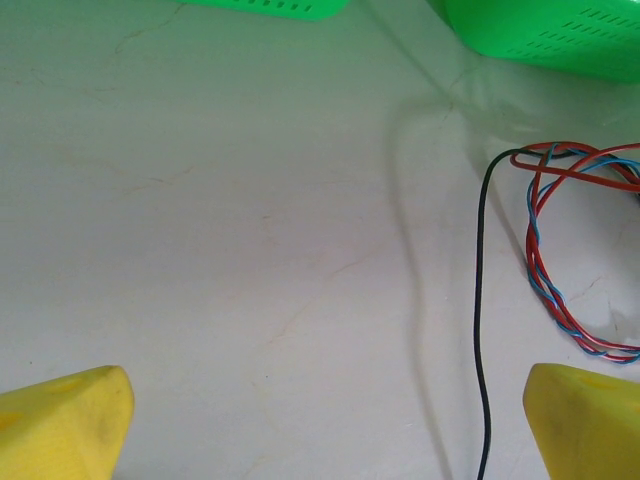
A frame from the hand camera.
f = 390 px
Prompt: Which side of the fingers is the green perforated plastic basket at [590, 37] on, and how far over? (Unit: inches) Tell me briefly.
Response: 6.0 inches right, approximately.

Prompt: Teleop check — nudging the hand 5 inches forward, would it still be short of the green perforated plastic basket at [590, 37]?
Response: yes

